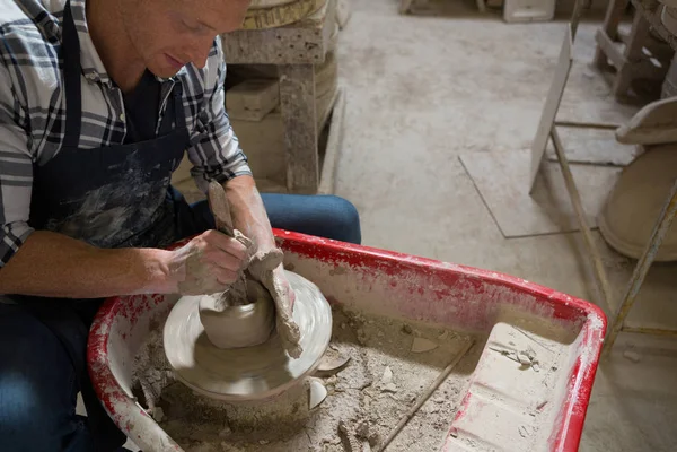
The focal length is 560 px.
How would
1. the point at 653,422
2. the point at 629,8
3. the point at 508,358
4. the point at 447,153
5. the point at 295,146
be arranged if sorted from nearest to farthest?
the point at 508,358 → the point at 653,422 → the point at 295,146 → the point at 447,153 → the point at 629,8

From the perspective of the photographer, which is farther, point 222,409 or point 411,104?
point 411,104

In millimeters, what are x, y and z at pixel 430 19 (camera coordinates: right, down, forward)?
(793, -1776, 4797)

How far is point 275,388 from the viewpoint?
128 centimetres

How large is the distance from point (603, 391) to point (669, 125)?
1131 mm

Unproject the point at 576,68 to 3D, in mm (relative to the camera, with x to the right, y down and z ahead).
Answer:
(1696, -1124, 3973)

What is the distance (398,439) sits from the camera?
1355 millimetres

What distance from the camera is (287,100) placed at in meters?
2.28

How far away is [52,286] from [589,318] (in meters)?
1.22

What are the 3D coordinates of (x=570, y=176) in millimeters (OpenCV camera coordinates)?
(1090, -231, 2615)

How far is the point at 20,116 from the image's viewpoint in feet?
3.65

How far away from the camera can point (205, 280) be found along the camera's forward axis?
1216 mm

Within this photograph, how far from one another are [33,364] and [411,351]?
92cm

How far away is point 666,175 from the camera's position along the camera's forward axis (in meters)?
2.36

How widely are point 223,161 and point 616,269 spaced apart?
69.2 inches

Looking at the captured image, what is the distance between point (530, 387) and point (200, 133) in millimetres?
1080

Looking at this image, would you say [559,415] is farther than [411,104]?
No

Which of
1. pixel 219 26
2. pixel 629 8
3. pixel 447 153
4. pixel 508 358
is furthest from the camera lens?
pixel 629 8

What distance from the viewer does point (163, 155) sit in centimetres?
140

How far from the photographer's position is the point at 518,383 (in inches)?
51.8

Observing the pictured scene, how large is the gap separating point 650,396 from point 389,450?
3.62 ft

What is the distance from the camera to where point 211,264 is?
121 cm

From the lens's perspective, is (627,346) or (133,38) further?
(627,346)
